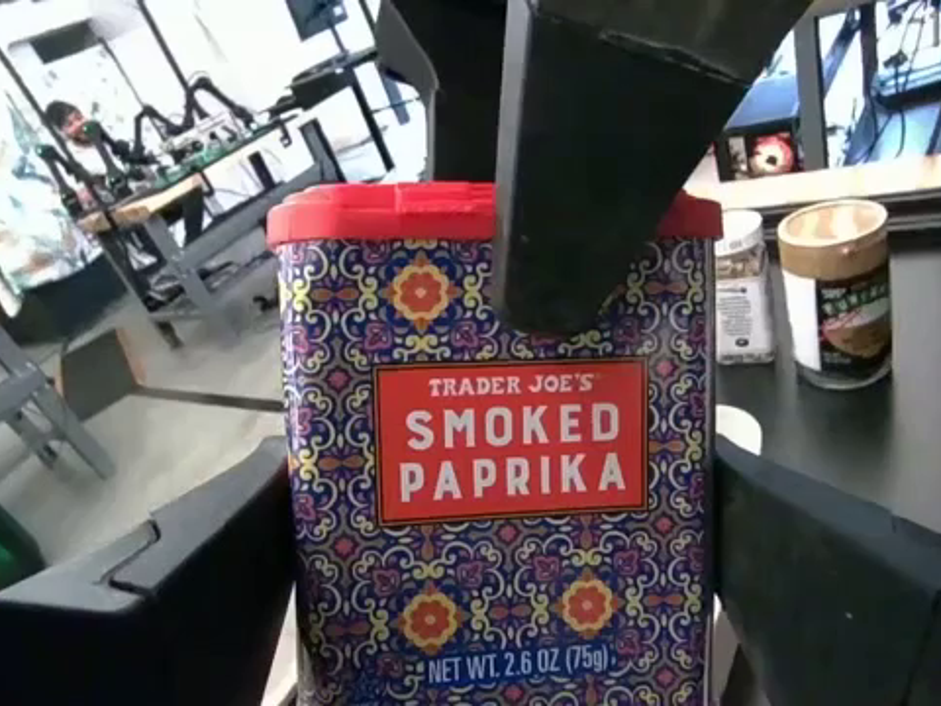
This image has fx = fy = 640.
The red smoked paprika box at (500, 489): nearer than 1 cm to the end effector's fingertips? Yes or no?
no
